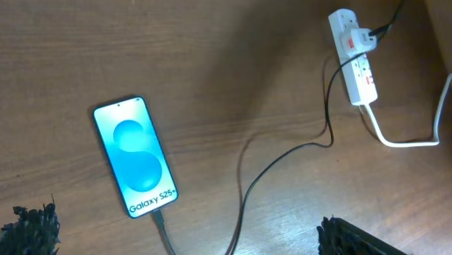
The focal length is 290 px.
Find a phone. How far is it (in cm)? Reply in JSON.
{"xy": [122, 120], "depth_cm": 39.8}
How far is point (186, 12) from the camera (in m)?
0.481
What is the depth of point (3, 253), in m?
0.071
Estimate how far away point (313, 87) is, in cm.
56.8
